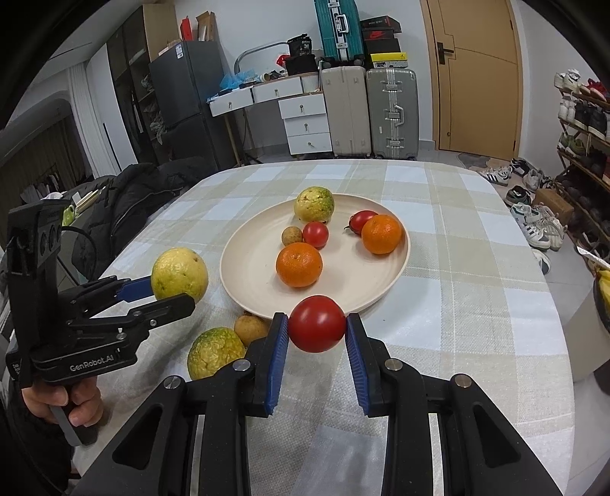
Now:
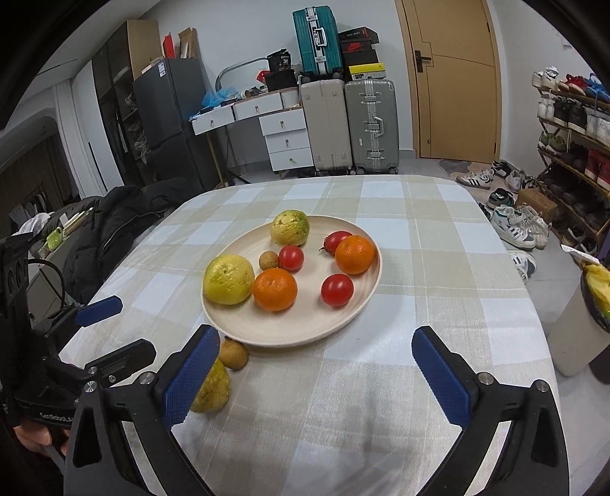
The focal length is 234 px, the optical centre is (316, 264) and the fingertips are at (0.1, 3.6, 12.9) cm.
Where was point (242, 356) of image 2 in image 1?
[262, 332]
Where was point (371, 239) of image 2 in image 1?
[398, 219]
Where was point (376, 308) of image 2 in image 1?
[402, 289]
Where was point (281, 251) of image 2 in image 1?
[305, 227]
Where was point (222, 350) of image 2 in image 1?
[240, 325]
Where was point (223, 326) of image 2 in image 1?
[243, 300]
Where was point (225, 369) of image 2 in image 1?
[243, 345]
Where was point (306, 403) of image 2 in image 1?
[328, 384]
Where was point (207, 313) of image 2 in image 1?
[226, 286]
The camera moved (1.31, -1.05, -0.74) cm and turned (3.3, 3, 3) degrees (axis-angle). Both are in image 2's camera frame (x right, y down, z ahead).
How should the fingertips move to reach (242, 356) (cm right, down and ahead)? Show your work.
Same point in image 1: (262, 332)
Lens distortion: too large to triangulate
Depth ≈ 17.9 cm
Right of the camera ≈ -6.2 cm
Down from the camera ≈ 7.7 cm
Offset = (right, down, depth) - fingertips = (-6.2, 7.7, 17.9) - (0.1, 3.6, 12.9) = (-6.3, 4.1, 5.0) cm
Would the fingertips close on that exact spot? no
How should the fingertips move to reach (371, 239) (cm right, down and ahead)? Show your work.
Same point in image 1: (398, 219)
Lens distortion: too large to triangulate
Depth ≈ 25.1 cm
Right of the camera ≈ 6.1 cm
Down from the camera ≈ -2.8 cm
Offset = (right, down, depth) - fingertips = (6.1, -2.8, 25.1) - (0.1, 3.6, 12.9) = (6.0, -6.4, 12.2) cm
Would the fingertips close on that exact spot? no
